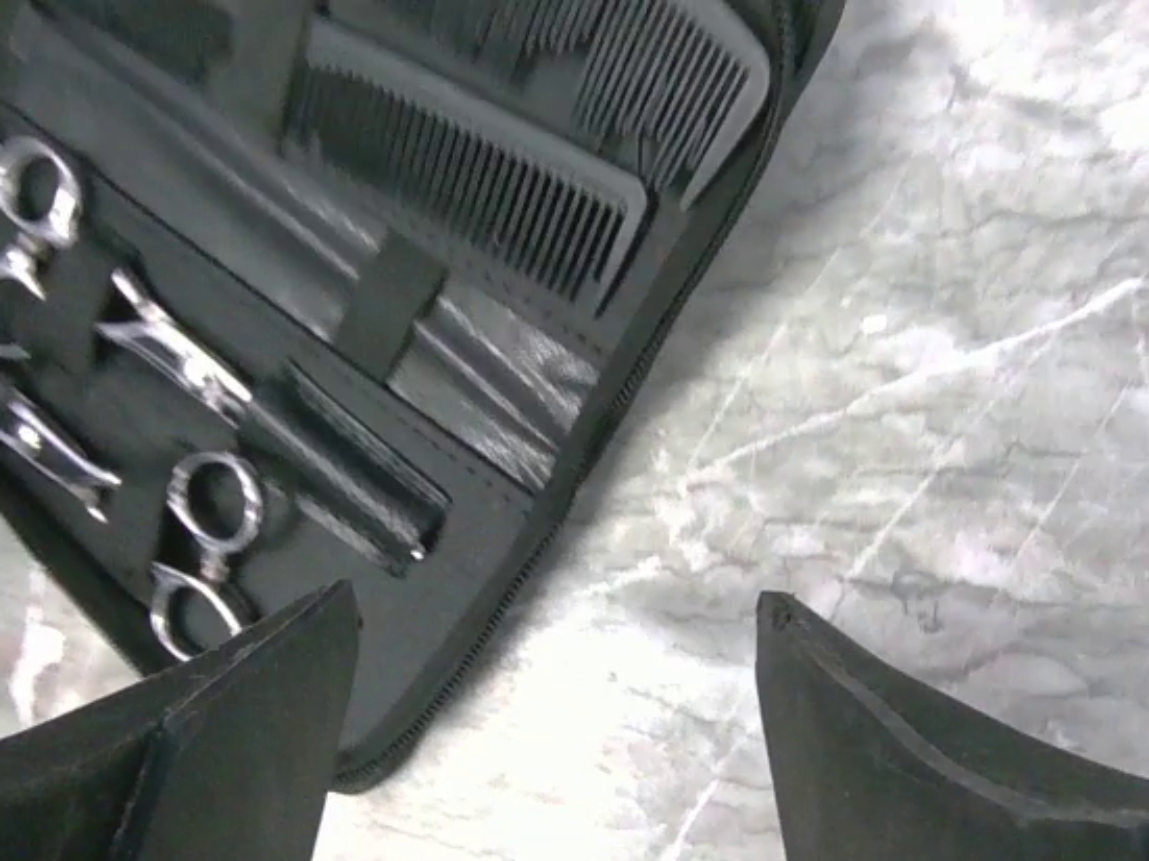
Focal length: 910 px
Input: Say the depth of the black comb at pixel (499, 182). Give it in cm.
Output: 18.1 cm, roughly.
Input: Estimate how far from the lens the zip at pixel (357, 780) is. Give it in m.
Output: 0.220 m from the camera.
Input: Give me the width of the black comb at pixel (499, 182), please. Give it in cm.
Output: Roughly 2.8 cm.
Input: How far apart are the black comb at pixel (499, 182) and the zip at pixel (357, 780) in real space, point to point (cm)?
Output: approx 14.3 cm
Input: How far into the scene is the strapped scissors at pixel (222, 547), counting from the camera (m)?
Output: The strapped scissors at pixel (222, 547) sits about 0.217 m away.
